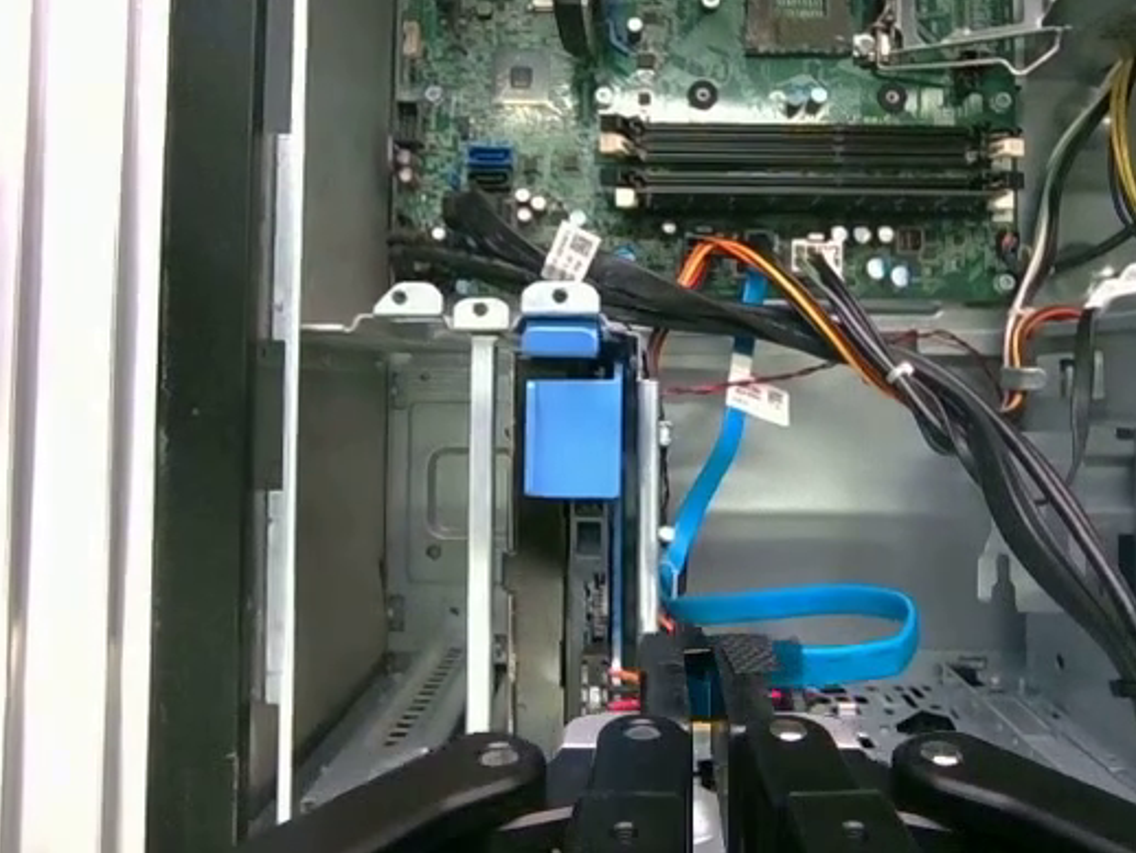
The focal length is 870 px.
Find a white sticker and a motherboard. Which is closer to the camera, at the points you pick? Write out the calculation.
White sticker: pixel (573, 251), depth ≈ 26.7 cm
Motherboard: pixel (689, 20), depth ≈ 34.4 cm
Comparison: 26.7 < 34.4
Closer: white sticker
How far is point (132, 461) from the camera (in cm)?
35.0
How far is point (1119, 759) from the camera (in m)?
0.267
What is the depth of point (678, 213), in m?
0.334
